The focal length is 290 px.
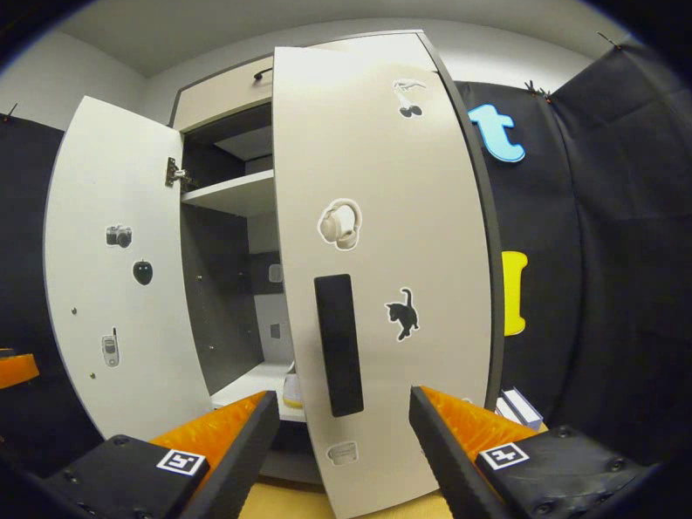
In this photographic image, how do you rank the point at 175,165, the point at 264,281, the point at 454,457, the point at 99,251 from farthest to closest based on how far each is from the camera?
the point at 264,281
the point at 175,165
the point at 99,251
the point at 454,457

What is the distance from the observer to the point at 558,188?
0.788 meters

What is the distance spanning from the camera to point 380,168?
0.298 metres

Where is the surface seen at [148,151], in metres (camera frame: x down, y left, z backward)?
(-0.200, 0.311, -0.332)

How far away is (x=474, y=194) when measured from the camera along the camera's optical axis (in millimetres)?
331

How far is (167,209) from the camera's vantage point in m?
0.390

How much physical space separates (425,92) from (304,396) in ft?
1.563

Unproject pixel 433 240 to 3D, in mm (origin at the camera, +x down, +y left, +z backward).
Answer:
(-26, -101, -312)

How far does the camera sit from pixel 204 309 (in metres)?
0.480

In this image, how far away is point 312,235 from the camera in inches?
10.61

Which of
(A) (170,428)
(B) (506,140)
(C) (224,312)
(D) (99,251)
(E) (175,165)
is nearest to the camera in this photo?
(D) (99,251)

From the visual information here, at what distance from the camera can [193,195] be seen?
0.435 m

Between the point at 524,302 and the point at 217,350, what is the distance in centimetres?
92.4

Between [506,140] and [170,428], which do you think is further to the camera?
[506,140]

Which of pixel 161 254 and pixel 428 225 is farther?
pixel 161 254

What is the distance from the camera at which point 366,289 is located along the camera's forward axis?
286 millimetres

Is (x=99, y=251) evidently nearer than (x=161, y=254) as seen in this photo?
Yes

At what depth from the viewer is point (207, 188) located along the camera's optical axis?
43.6cm

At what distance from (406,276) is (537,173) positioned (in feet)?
2.939

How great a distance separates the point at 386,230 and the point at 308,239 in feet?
0.279

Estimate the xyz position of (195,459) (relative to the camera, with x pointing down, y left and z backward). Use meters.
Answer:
(0.076, 0.050, -0.060)

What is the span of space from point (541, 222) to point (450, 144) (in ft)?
2.359

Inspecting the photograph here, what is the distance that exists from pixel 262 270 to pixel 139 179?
43.3cm
